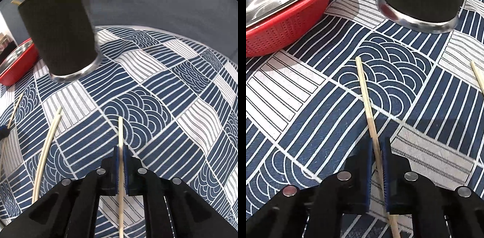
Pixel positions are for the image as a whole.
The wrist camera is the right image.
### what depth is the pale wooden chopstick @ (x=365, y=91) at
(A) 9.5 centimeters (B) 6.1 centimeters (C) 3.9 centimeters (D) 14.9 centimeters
(D)

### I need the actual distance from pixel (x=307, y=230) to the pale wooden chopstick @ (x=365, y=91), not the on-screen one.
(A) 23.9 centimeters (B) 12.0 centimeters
(B)

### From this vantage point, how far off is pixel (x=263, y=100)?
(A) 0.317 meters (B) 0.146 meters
(B)

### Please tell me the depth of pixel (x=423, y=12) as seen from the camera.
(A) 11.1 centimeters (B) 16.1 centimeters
(B)

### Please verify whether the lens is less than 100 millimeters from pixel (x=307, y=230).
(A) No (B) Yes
(B)

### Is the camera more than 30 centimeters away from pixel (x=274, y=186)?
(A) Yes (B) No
(B)

